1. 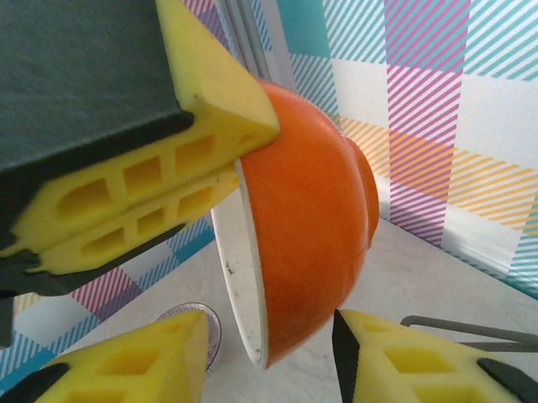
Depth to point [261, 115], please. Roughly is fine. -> Close to 78 millimetres.
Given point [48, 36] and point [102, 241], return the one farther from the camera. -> Point [102, 241] is further away.
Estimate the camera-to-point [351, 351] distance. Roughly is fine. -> Depth: 74 millimetres.
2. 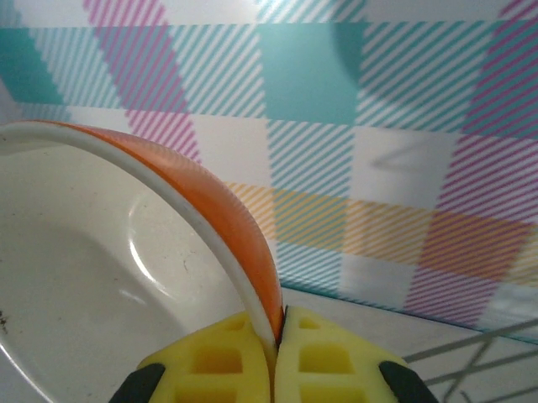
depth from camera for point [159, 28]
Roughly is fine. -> 303 millimetres.
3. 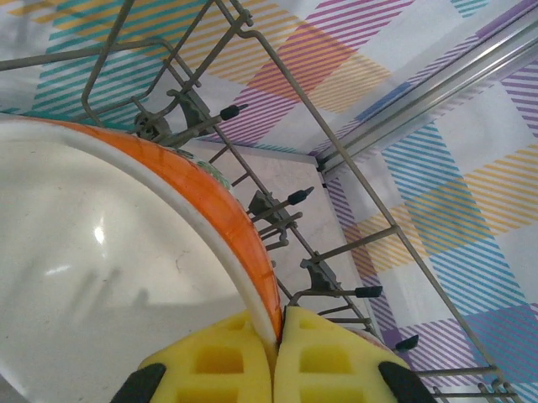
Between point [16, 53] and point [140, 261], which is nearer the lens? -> The nearer one is point [140, 261].
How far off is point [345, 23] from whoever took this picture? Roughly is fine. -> It's 307 millimetres away.
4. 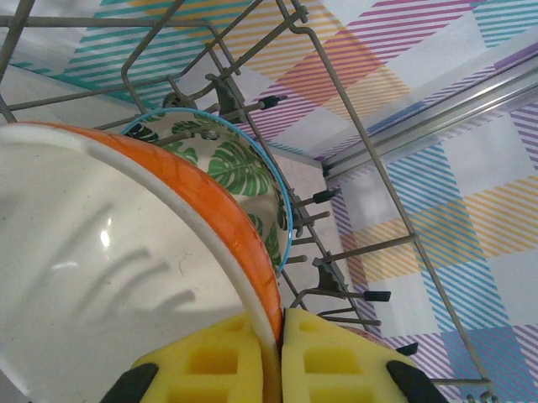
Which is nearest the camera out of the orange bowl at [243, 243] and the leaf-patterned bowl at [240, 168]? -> That would be the orange bowl.
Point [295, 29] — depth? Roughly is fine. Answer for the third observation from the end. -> 267 millimetres.
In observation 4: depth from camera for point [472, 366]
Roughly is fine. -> Depth: 440 millimetres.
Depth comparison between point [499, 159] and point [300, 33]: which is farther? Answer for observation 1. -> Point [300, 33] is the more distant one.
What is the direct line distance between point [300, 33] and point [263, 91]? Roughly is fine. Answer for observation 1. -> Straight line: 429 millimetres.
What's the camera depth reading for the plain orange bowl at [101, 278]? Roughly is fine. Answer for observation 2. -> About 137 millimetres from the camera.
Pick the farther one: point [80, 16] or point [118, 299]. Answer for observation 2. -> The farther one is point [80, 16].
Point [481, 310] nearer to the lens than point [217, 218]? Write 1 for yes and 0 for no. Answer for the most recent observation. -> 0
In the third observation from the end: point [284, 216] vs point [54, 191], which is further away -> That would be point [284, 216].
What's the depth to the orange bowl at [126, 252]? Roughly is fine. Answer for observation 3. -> About 136 millimetres.
